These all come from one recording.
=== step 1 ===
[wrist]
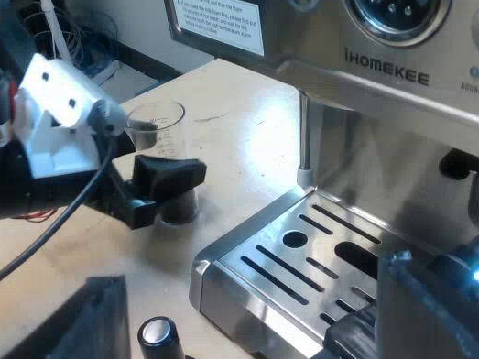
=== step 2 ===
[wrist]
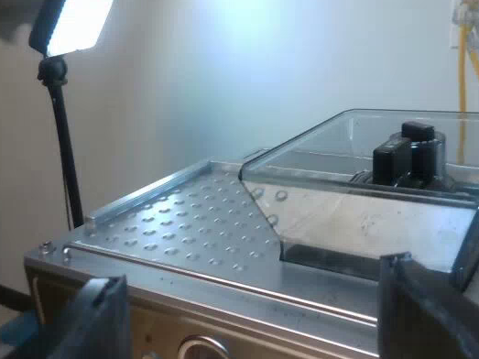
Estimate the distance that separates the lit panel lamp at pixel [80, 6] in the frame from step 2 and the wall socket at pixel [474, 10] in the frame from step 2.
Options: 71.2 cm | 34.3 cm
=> 71.2 cm
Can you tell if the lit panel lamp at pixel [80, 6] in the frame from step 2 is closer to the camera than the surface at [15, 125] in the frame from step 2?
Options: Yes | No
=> Yes
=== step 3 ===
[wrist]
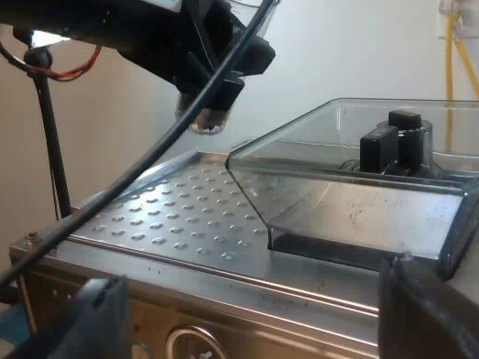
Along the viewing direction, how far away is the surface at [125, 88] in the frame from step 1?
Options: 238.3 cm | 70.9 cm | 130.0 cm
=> 238.3 cm
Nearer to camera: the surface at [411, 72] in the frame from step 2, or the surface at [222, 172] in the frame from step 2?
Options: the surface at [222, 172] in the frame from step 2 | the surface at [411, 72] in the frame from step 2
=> the surface at [222, 172] in the frame from step 2
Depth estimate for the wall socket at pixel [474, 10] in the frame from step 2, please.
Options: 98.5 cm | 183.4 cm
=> 98.5 cm
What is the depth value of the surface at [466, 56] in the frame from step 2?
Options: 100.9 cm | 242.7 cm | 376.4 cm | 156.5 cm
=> 100.9 cm
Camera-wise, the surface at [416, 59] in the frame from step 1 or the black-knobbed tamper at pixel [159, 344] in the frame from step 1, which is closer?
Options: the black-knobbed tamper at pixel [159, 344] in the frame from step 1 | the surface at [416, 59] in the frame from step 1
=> the surface at [416, 59] in the frame from step 1
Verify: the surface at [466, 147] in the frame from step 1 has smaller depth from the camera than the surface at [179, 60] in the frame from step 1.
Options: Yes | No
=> Yes
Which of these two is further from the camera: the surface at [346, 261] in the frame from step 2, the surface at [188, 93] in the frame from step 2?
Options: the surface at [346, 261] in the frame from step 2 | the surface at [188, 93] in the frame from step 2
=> the surface at [188, 93] in the frame from step 2
